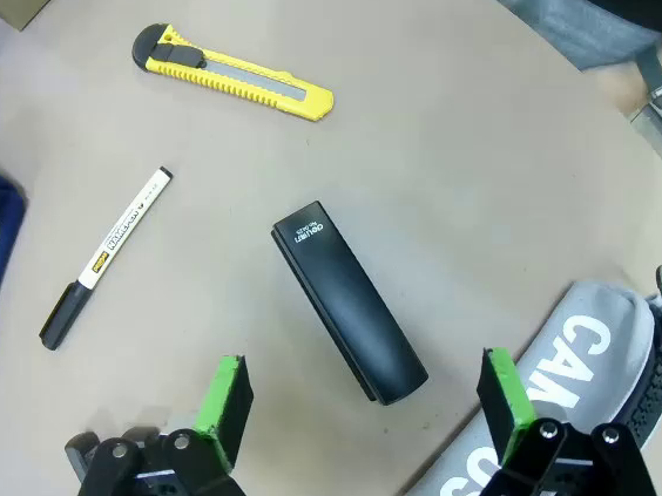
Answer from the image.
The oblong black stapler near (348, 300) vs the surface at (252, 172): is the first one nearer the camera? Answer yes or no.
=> yes
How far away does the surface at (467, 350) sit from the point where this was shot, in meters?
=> Estimated at 0.257 m.
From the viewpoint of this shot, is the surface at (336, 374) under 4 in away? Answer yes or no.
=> no
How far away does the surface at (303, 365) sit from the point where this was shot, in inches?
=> It's 9.7 in away.
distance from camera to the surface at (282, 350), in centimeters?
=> Close to 24.5 cm.
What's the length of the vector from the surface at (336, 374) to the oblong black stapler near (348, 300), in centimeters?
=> Estimated: 5.7 cm.
